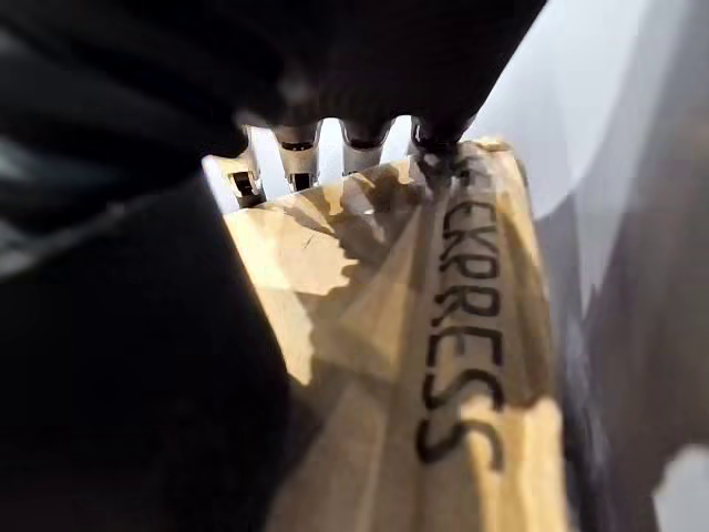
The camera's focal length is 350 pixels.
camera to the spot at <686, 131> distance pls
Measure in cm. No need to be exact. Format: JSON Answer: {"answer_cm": 10}
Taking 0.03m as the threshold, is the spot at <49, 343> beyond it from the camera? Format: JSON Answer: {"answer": true}
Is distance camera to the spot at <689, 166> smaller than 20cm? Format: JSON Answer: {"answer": true}
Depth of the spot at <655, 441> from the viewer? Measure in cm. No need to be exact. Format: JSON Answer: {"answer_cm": 9}
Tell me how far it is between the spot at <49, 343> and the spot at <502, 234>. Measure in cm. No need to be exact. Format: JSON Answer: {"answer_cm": 9}
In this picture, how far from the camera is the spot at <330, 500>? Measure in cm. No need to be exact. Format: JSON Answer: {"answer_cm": 7}
